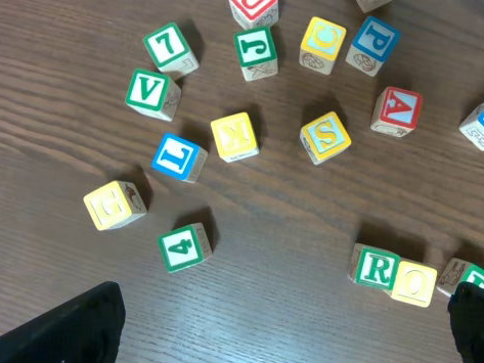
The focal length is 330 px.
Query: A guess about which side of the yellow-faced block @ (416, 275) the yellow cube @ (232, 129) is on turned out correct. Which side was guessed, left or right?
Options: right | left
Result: left
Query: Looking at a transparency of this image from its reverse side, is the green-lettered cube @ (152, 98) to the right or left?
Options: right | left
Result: right
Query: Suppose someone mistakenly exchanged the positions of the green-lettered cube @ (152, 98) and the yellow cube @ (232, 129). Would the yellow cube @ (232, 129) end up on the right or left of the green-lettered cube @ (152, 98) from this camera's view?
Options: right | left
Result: left
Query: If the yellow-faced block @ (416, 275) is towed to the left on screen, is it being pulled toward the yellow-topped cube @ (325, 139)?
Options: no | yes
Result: yes
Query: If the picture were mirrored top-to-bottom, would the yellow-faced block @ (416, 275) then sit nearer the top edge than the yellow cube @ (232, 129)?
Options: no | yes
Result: yes
